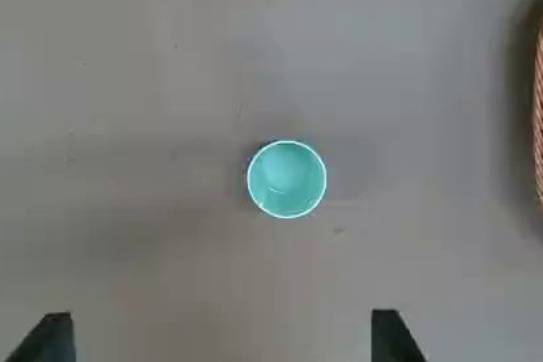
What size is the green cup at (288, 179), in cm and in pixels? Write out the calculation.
Actual size ≈ 8.2 cm
Edges: (247, 179), (325, 179)
Size in the image = 325 − 247 = 78 px
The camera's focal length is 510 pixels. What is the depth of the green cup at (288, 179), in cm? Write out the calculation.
Depth = focal length × actual size / size in the image = 510 × 8.2 / 78 = 53.6 cm
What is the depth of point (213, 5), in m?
0.556
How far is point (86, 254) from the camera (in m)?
0.594
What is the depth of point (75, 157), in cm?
58.0
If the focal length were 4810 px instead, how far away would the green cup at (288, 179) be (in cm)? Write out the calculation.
Depth = focal length × actual size / size in the image = 4810 × 8.2 / 78 = 505.7 cm
